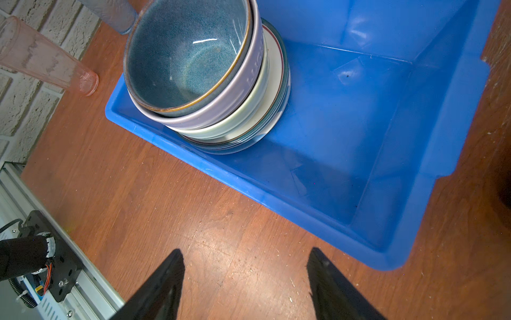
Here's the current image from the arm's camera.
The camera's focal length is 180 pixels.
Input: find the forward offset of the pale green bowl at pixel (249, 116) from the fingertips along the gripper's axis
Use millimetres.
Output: 139 mm
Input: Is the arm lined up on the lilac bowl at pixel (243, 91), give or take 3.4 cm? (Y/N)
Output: N
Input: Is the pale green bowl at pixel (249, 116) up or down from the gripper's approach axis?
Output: up
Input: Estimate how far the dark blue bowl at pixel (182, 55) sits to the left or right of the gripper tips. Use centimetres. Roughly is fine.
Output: left by 8 cm
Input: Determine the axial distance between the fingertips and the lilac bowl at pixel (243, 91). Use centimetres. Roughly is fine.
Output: 11 cm
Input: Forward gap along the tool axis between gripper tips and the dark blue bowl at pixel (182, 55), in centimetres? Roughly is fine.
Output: 20 cm
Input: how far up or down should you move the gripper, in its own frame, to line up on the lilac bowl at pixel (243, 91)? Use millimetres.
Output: up by 63 mm
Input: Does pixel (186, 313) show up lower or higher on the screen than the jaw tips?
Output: lower
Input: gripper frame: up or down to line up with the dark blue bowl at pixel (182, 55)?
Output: up
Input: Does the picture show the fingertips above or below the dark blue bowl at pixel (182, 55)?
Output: below
